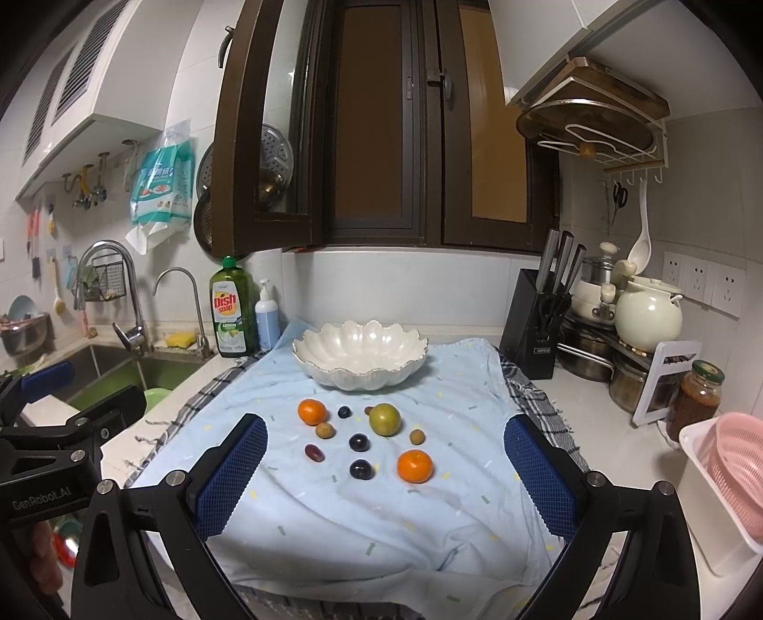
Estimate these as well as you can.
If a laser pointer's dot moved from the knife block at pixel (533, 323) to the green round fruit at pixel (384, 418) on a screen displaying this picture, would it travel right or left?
Left.

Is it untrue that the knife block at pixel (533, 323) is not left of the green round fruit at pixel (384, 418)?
No.

